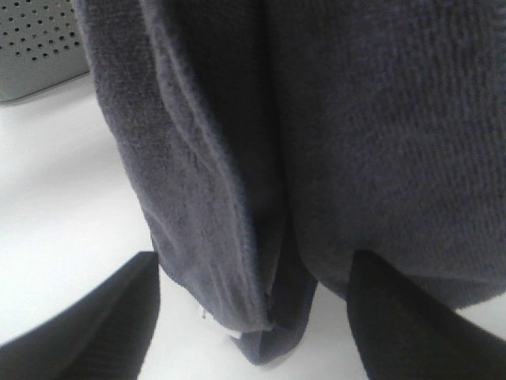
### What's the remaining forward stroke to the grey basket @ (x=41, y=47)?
About 25 centimetres.

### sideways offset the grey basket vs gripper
17 centimetres to the left.

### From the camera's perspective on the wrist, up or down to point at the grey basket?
Up.

